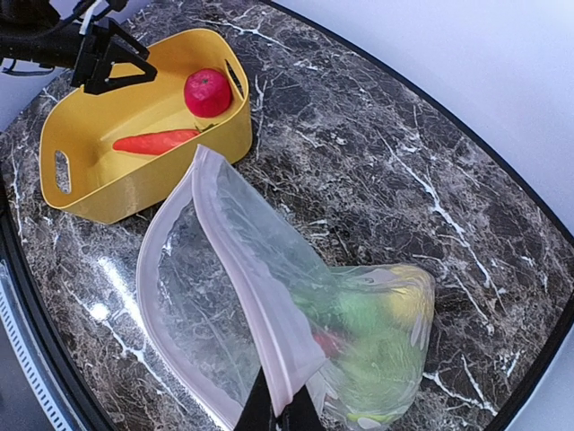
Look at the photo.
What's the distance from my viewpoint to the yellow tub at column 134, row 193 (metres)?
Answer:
0.362 m
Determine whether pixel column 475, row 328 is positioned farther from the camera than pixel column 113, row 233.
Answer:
no
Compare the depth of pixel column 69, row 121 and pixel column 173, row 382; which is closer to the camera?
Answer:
pixel column 173, row 382
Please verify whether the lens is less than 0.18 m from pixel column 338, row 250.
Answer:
no
